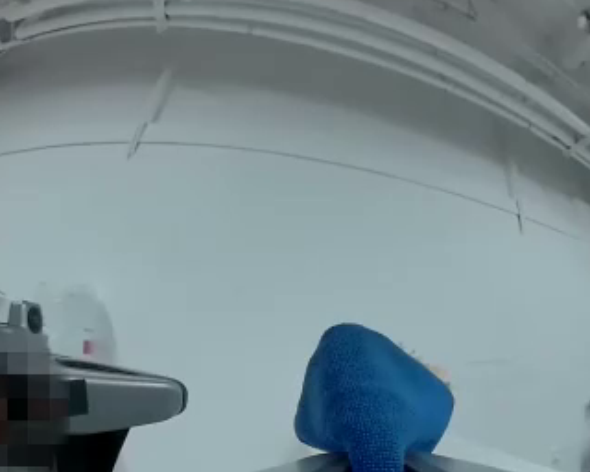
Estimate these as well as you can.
Q1. How far are the surface at column 200, row 128 and the surface at column 290, row 437 from each other? Answer in a sentence.
A1. The real-world distance between the surface at column 200, row 128 and the surface at column 290, row 437 is approximately 159.8 cm.

Q2. Of the surface at column 288, row 360 and the surface at column 384, row 255, which has the smaller depth? Answer in a sentence.
A2. Of the surface at column 384, row 255 and the surface at column 288, row 360, the one nearer the lens is the surface at column 288, row 360.

Q3. Estimate, in the real 3D scene, the distance from the surface at column 288, row 360 to the surface at column 550, row 393. Answer in a sentence.
A3. The surface at column 550, row 393 lies at a distance from the surface at column 288, row 360 of about 171.0 cm.

Q4. Looking at this photo, what's the depth of the surface at column 550, row 393? Answer in a sentence.
A4. As far as I can tell, the surface at column 550, row 393 is 108.2 cm from the camera.

Q5. Is the surface at column 231, row 201 nearer to the camera than the surface at column 290, row 437, or the other way round? Answer in a sentence.
A5. Out of the surface at column 290, row 437 and the surface at column 231, row 201, closest to the camera is the surface at column 290, row 437.

Q6. is the surface at column 212, row 373 nearer to camera compared to the surface at column 200, row 128
Write 1 for yes and 0 for no.
A6. 1

Q7. what's the real distance the surface at column 384, row 255 to the surface at column 212, row 373
Answer in a sentence.
A7. The surface at column 384, row 255 and the surface at column 212, row 373 are 96.4 cm apart.

